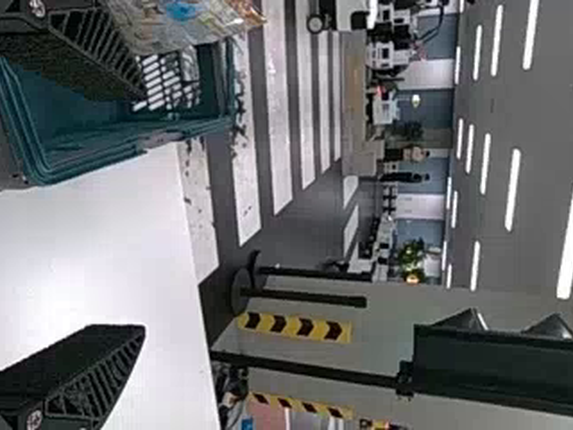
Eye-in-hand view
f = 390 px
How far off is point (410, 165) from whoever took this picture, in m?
14.48 m

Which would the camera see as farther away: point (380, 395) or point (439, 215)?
point (439, 215)

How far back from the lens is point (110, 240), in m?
0.51 m

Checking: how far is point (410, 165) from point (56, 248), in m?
15.01 m

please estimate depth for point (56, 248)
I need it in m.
0.43 m

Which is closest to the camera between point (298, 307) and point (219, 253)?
point (219, 253)

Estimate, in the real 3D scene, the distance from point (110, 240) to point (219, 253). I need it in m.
1.96 m

